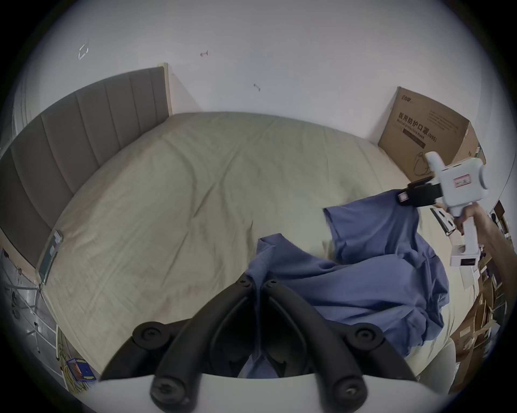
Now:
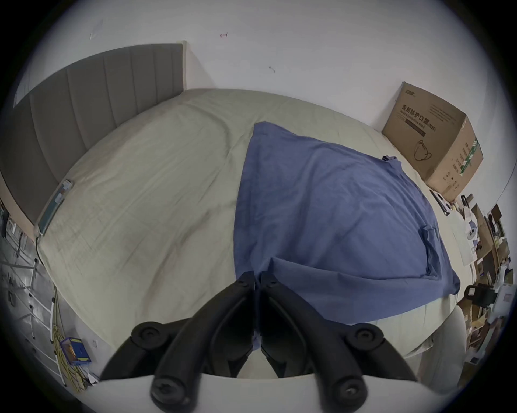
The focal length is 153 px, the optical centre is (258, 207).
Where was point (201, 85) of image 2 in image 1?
[186, 109]
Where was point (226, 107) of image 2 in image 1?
[203, 141]
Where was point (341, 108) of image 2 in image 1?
[333, 123]
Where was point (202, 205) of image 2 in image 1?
[164, 289]
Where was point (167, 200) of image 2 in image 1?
[136, 280]
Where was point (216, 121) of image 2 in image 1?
[188, 165]
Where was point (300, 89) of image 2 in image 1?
[288, 107]
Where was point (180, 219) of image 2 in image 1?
[147, 302]
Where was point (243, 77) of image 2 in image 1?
[228, 98]
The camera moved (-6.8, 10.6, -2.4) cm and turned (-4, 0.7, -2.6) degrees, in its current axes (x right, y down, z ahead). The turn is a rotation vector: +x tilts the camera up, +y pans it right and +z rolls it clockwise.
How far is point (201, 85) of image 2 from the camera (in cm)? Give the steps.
Match in image 1: (186, 109)
Lens distortion: too large to triangulate
Depth by eye ~ 78.6 cm
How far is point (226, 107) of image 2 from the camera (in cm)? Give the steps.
Match in image 1: (203, 141)
Lens distortion: too large to triangulate
Depth by eye ~ 49.5 cm
